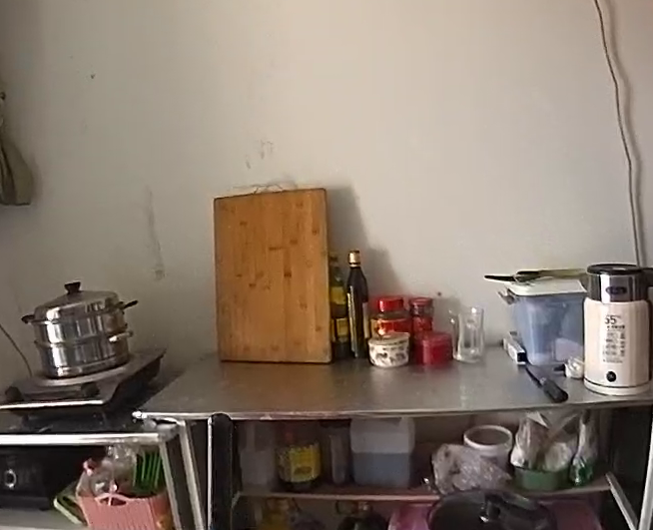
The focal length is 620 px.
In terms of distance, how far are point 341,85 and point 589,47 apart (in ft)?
2.213

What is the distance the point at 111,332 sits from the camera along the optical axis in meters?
1.431

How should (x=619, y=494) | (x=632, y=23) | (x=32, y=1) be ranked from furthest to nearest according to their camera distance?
(x=32, y=1)
(x=632, y=23)
(x=619, y=494)

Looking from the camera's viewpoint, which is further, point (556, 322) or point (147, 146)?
point (147, 146)

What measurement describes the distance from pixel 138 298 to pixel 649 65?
5.205 feet

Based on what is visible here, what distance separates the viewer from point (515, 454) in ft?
4.706

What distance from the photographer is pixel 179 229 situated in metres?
1.670

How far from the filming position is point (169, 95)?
163.6 cm

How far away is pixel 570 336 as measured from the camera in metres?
1.316

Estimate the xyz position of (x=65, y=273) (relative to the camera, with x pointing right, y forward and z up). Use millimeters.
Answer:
(-772, 1726, -8)

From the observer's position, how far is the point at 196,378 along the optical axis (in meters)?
1.463

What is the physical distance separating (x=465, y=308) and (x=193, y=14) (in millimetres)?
1076

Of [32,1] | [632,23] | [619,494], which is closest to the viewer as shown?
[619,494]

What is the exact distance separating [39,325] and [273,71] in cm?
89.6

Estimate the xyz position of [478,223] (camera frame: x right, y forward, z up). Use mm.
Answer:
(390, 1548, 117)

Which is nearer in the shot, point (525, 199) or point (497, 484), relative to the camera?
point (497, 484)

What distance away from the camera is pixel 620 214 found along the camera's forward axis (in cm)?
148.8

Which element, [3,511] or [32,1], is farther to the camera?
[32,1]

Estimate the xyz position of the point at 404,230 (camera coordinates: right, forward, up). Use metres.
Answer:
(0.202, 1.579, 0.093)

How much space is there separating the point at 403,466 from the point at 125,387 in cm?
71.4

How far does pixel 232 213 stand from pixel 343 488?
0.774 meters

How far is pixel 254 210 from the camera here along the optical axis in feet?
5.254

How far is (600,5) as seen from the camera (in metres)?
1.439
